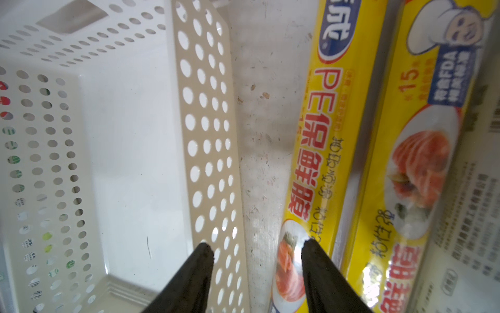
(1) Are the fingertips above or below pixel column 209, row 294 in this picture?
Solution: above
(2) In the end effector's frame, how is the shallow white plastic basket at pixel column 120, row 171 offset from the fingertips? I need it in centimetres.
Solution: 17.3 centimeters to the left / 3.2 centimeters down / 12.9 centimeters forward
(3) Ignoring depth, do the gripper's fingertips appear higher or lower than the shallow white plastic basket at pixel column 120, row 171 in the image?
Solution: lower
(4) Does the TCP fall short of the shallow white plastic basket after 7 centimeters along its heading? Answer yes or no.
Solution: yes
